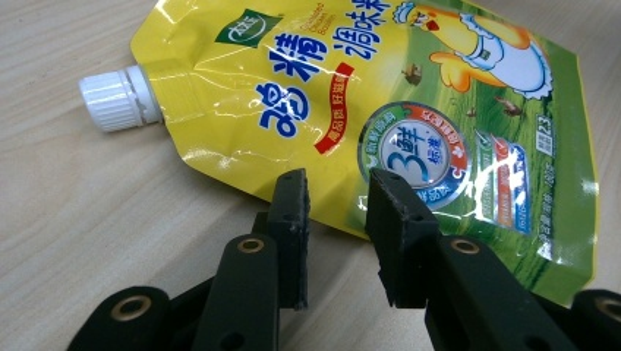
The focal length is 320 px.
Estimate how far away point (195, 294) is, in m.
0.063
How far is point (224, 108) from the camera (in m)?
0.100
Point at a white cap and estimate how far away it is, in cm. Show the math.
Pixel: (119, 98)
Edge pixels: (113, 72), (127, 127)
Size in the image = sqrt((127 - 113)^2 + (127 - 72)^2) = 57 px
Physical size ≈ 2.0 cm
Depth = focal length * physical size / size in the image = 320 * 2.0 / 57 = 11.2 cm
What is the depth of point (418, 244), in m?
0.071
